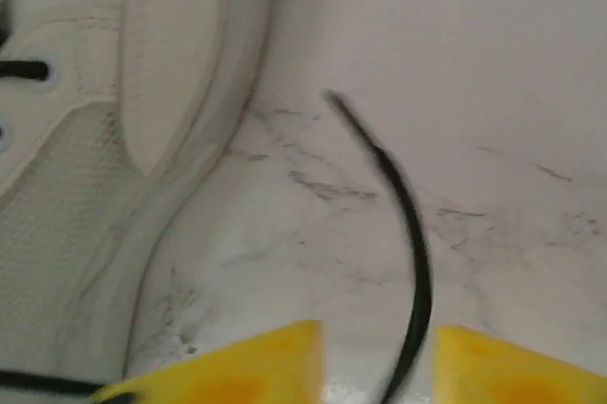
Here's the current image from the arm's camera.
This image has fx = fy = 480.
Input: Distance from the jaw tips to the shoe at (98,110) along the approach axis in mm?
Output: 39 millimetres
Input: How much lateral travel brings the tool tip in line with the shoe at (98,110) in mm?
Output: 68 millimetres to the left
